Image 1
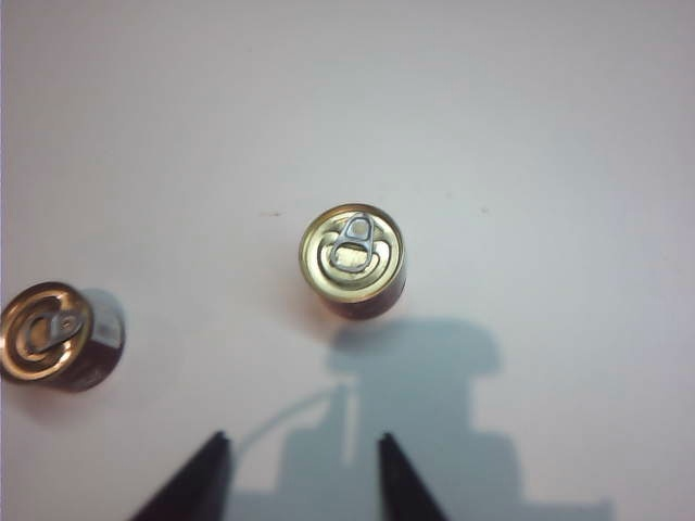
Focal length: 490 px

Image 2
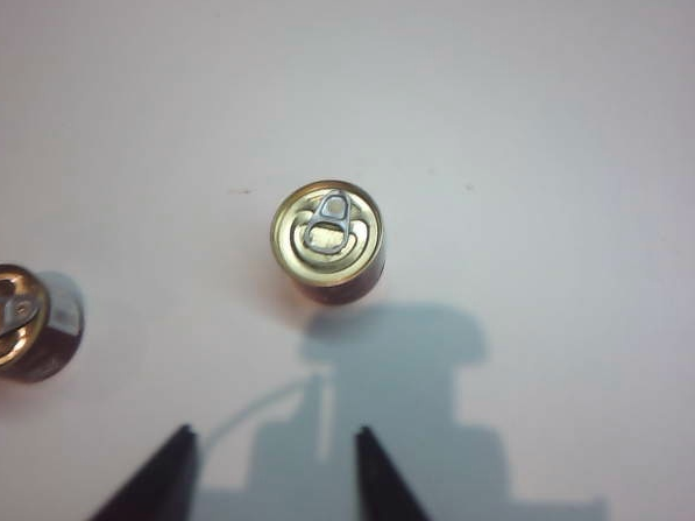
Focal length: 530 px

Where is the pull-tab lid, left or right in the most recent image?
left
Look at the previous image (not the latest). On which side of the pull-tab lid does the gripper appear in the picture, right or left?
right
